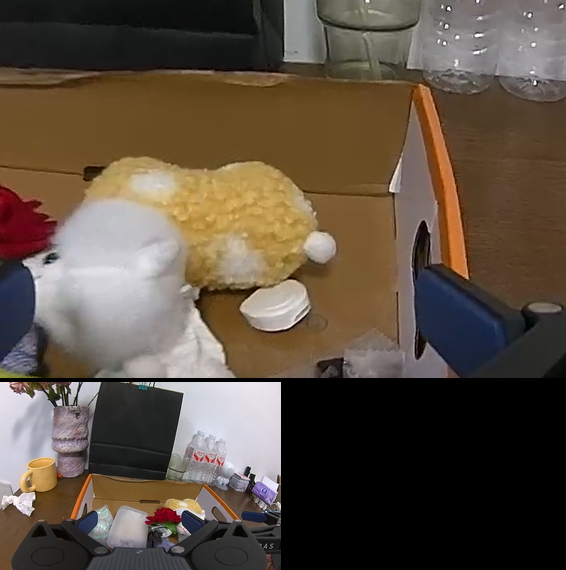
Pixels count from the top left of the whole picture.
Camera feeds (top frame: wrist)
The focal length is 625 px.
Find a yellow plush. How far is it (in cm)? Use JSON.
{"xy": [218, 210], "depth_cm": 25.7}
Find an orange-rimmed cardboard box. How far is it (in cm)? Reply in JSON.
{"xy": [159, 117], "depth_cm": 34.9}
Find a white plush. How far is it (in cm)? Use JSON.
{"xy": [125, 285], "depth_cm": 19.9}
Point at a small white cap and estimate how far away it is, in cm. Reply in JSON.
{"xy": [274, 306], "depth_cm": 26.0}
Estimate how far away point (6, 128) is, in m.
0.375
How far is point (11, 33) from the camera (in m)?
0.457
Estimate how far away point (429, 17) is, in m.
0.438
